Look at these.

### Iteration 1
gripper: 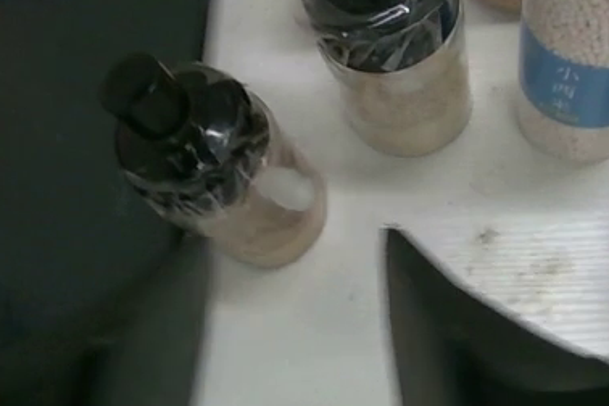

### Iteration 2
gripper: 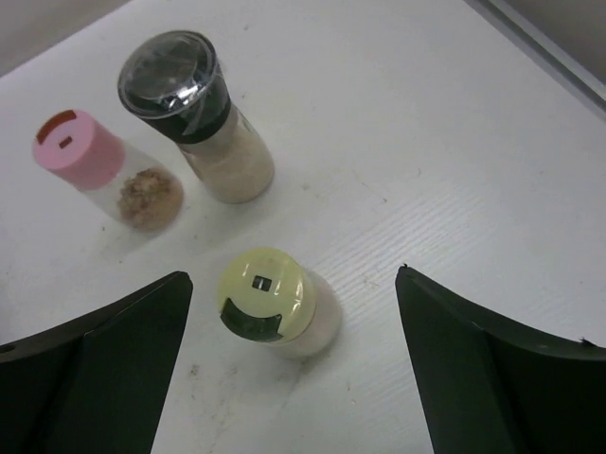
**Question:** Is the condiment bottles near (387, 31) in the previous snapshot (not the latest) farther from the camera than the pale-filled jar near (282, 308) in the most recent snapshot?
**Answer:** Yes.

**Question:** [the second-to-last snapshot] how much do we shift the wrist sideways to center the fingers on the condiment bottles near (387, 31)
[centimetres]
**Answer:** 3.2 centimeters right.

